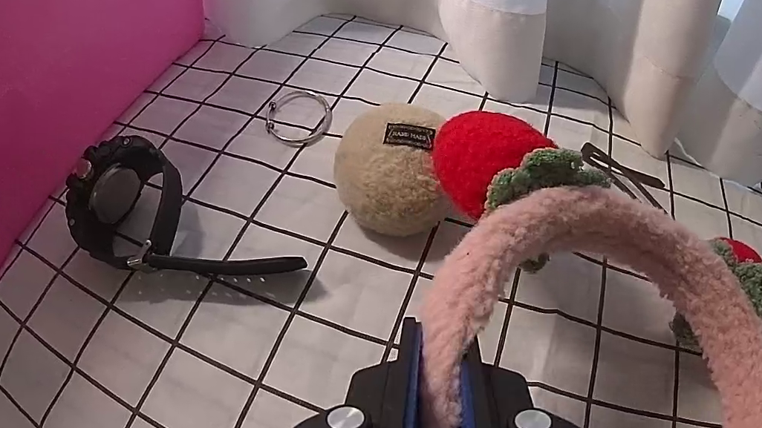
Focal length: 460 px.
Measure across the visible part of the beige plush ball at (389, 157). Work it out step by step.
Physical size ~ 7.0 cm
Opposite edges: (382, 105), (402, 237)
Size in the image = sqrt((402 - 382)**2 + (237 - 105)**2) = 134 px
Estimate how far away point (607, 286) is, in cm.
22.4
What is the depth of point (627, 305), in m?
0.218
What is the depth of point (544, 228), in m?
0.132
